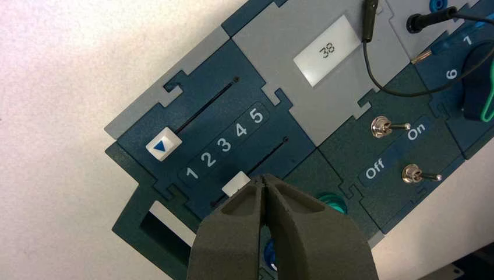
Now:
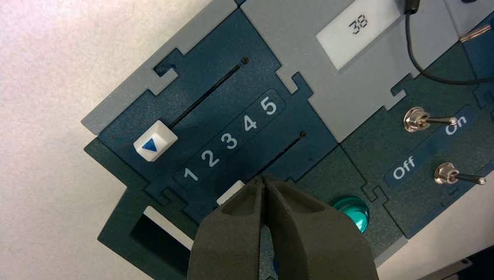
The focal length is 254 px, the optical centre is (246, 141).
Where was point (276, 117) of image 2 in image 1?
[263, 125]
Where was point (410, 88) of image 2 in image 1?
[374, 101]
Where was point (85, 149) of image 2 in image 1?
[106, 151]
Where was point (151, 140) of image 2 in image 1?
[161, 142]
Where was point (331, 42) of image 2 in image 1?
[306, 65]
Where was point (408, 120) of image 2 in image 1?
[374, 127]
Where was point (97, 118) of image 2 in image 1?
[117, 125]
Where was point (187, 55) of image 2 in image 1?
[190, 75]
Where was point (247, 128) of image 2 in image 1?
[239, 134]
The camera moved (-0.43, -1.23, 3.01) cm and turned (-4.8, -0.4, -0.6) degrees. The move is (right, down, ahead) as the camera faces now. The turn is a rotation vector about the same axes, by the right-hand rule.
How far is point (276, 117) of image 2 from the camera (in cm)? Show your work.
In image 1: (263, 125)
Lens distortion: small
Without the rotation = (263, 125) rotated by (4.8, 0.4, 0.6) degrees = (265, 104)
Shift in y = 104 - 117 = -13 px
Pixels from centre = 104 - 141 = -37 px
Depth = (focal length × move down - pixels from centre × move ahead) / shift = (254 × (-1.23) - (-37) × 3.01) / (-13) = (-312.42 - (-111.37)) / (-13) = -201.05 / (-13) = 15.5 cm
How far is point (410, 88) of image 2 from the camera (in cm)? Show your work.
In image 1: (374, 101)
Lens distortion: small
Without the rotation = (374, 101) rotated by (4.8, 0.4, 0.6) degrees = (379, 80)
Shift in x = 379 - 410 = -31 px
Pixels from centre = 379 - 246 = 133 px
Depth = (focal length × move right - pixels from centre × move ahead) / shift = (254 × (-0.43) - 133 × 3.01) / (-31) = (-109.22 - 400.33) / (-31) = -509.55 / (-31) = 16.4 cm
